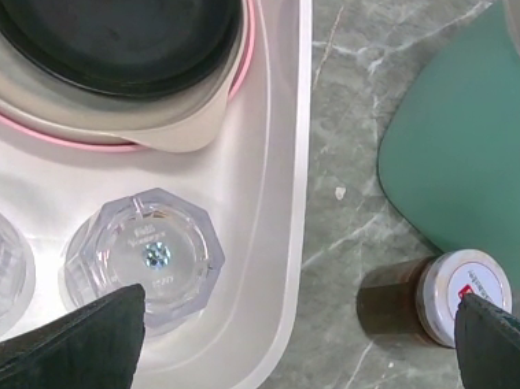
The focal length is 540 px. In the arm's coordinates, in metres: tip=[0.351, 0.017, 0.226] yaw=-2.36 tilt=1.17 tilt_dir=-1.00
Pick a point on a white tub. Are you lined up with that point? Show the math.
White tub: at (201, 370)
Spot straight below the gripper: (164, 334)
Error right in the picture ≈ 0.017 m
Error up in the picture ≈ -0.021 m
Picture right, in the arm's axes = (cos(yaw), sin(yaw)) = (cos(-2.36), sin(-2.36)) = (-0.710, -0.704)
Picture up, in the arm's axes = (-sin(yaw), cos(yaw)) = (0.704, -0.710)
Move = error right × picture right + error up × picture up = 0.017 × (-0.710, -0.704) + (-0.021) × (0.704, -0.710) = (-0.027, 0.003) m
New position = tip + move = (0.351, 0.017) + (-0.027, 0.003) = (0.324, 0.020) m
Distance to move = √((-0.027)² + 0.003²) = 0.027 m
Lined up (within 0.02 m)? 0.027 ≥ 0.02, so no
